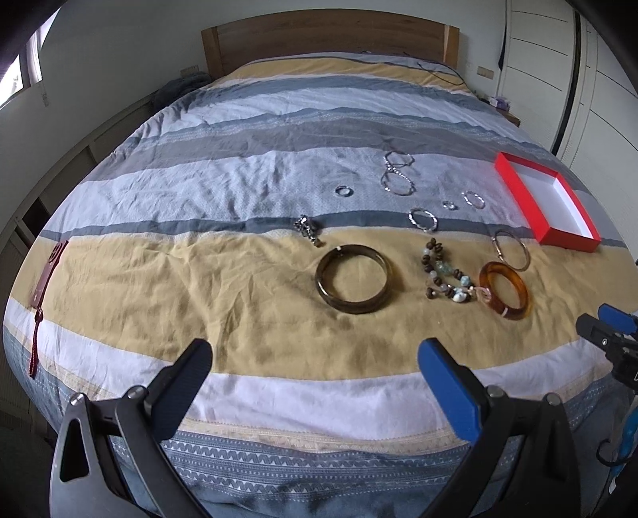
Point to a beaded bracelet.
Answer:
[446,274]

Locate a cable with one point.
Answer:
(443, 73)

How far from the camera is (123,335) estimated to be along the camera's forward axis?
20.5 centimetres

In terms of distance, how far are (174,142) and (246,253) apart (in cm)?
51.2

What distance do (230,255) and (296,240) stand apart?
0.077 metres

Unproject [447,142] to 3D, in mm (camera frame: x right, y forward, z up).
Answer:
(292, 431, 278)

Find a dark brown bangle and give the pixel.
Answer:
(352, 279)

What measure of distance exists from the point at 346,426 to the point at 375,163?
1.216ft

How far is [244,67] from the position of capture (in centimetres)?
104.9

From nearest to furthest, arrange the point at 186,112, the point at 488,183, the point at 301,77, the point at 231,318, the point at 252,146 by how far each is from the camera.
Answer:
1. the point at 231,318
2. the point at 488,183
3. the point at 252,146
4. the point at 186,112
5. the point at 301,77

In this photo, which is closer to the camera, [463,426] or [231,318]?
[463,426]

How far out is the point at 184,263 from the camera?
0.260 meters

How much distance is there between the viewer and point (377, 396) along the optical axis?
0.168m

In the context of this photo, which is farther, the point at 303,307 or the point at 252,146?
the point at 252,146

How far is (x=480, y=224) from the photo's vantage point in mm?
284

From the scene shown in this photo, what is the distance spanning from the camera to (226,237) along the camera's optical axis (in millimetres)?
286

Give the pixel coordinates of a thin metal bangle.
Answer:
(512, 249)

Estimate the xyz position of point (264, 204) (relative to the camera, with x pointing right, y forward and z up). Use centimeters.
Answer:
(-6.8, 31.5, 8.5)

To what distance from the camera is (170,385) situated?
0.222 ft

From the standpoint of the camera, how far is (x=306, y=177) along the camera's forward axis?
345 mm

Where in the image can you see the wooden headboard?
(327,36)

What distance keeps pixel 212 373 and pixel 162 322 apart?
0.083 meters

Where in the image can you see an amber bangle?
[504,296]
